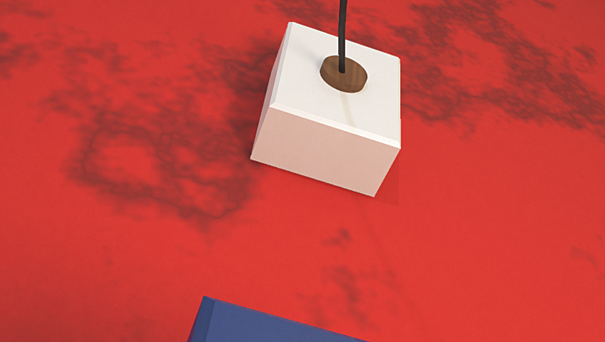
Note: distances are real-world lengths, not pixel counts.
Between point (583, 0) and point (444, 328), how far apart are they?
448 mm

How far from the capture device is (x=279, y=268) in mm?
304

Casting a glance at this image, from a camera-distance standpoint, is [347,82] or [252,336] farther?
[347,82]

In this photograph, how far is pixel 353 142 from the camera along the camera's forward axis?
0.332m

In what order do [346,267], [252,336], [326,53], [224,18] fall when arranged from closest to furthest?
[252,336]
[346,267]
[326,53]
[224,18]

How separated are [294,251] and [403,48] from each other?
0.214 m

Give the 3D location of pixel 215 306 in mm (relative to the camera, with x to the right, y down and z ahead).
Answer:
(-14, 22, 114)

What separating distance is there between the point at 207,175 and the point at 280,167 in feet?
0.125

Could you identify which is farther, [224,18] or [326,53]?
[224,18]

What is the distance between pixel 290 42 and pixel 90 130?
0.110m

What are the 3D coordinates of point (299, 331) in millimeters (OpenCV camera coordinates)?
(-1, 27, 116)

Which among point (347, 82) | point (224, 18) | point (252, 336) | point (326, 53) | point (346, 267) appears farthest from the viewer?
point (224, 18)

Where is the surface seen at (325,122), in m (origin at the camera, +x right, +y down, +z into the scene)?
(0.011, -0.023, 0.326)

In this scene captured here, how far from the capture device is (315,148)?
33.6cm

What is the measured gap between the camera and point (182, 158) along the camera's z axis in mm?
334

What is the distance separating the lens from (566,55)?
0.547 m

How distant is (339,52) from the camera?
0.333 meters

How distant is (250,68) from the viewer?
40.3cm

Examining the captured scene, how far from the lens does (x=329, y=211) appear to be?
339 millimetres

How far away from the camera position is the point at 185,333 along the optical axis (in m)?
0.267

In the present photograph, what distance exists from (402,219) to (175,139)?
11.9cm

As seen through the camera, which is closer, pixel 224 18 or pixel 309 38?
pixel 309 38
